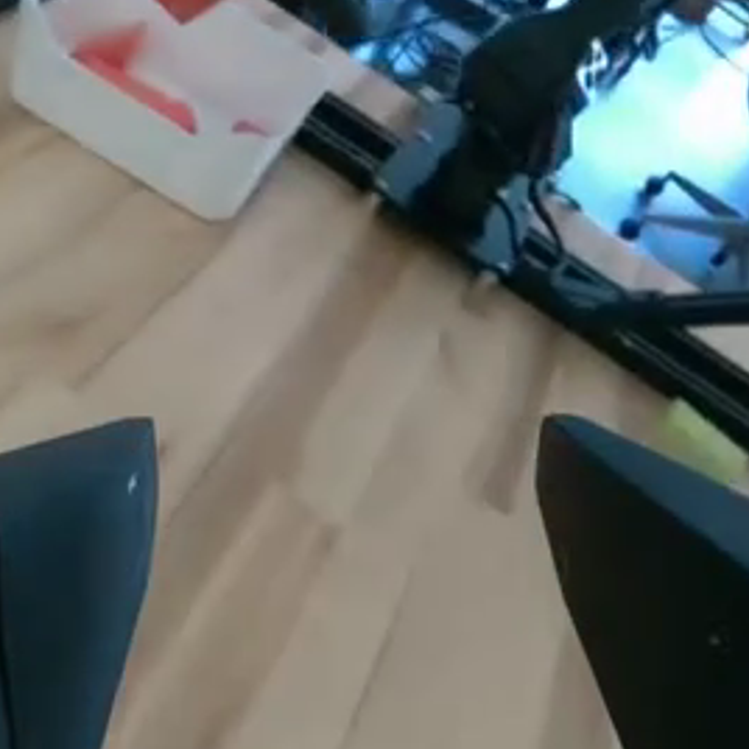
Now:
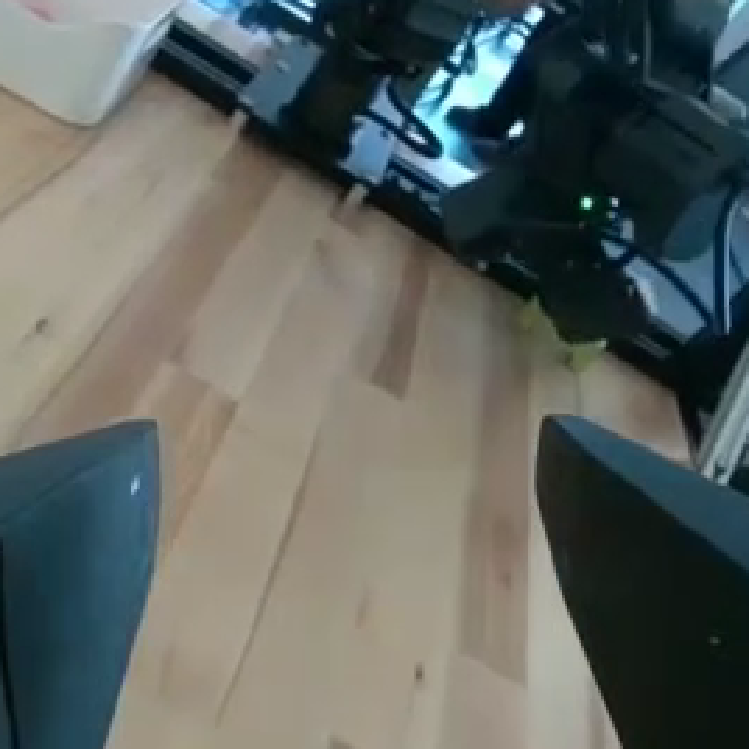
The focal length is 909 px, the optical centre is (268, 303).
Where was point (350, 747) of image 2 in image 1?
out of view
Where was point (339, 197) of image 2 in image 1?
[469, 280]
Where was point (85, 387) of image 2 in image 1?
[196, 515]
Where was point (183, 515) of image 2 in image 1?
[276, 653]
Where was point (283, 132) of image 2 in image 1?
[416, 214]
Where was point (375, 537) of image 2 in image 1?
[463, 677]
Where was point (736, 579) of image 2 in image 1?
on the gripper
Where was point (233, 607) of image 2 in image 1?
out of view
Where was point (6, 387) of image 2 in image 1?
hidden
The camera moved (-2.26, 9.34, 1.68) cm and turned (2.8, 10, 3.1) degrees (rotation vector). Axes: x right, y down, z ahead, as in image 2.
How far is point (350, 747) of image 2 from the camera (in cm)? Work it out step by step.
Same point in image 1: out of view, so can't triangulate
Estimated depth ≈ 34.8 cm
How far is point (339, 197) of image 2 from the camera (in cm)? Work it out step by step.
Same point in image 1: (469, 280)
Lens distortion: small
With the camera's turn undone = (469, 280) rotated by (-2.8, -10, -3.1) degrees = (307, 318)
Shift in y = 318 − 197 = 121 px
Pixels from centre = 318 − 303 = 15 px
Depth = (focal length × move down − pixels from centre × move ahead) / shift = (909 × 9.34 − 15 × 1.68) / 121 = (8490.06 − 25.2) / 121 = 8464.86 / 121 = 70.0 cm
